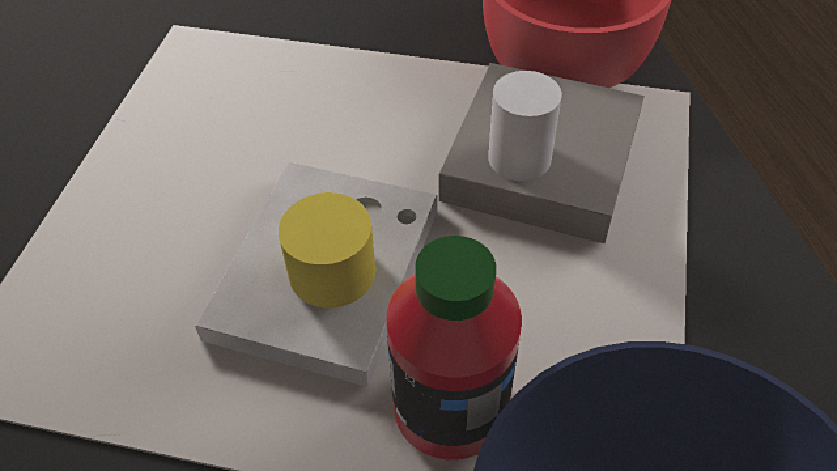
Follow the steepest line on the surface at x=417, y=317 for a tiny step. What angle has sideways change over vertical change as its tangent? 33 degrees
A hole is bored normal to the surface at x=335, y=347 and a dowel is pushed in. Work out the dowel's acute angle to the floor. 90 degrees
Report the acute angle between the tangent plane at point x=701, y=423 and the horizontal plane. 47 degrees
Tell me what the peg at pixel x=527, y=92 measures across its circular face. 3.5 centimetres
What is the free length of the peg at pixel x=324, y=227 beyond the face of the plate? 3.6 centimetres
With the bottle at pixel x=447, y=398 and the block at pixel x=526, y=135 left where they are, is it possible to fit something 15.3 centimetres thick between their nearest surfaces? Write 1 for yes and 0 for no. 0
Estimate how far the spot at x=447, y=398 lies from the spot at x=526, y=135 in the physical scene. 15.5 centimetres
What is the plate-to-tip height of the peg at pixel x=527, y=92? 4.8 centimetres
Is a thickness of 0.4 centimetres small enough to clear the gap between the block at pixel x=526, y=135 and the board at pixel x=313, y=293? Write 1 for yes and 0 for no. 1
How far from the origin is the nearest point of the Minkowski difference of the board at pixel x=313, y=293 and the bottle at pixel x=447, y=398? 1.3 centimetres
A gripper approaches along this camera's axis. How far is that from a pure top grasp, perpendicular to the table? 39 degrees
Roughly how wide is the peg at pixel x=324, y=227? 4.5 centimetres
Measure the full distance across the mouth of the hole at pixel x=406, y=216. 1.1 centimetres
